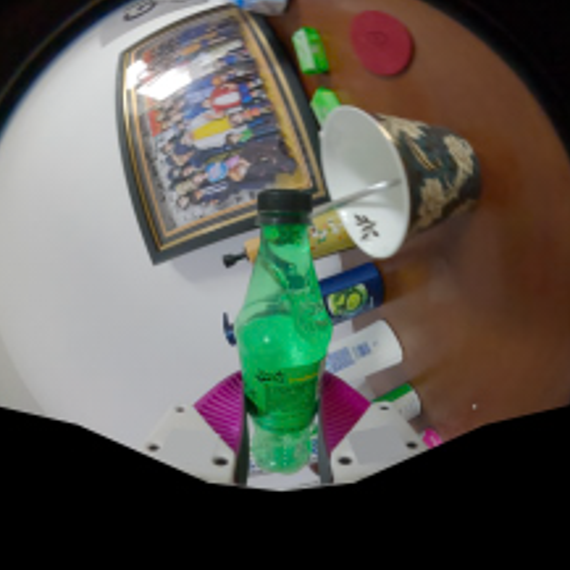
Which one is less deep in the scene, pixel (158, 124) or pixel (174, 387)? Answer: Pixel (158, 124) sits closer.
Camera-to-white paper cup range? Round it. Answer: I'd estimate 15cm.
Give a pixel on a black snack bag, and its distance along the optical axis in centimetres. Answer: I don't see any black snack bag in this image.
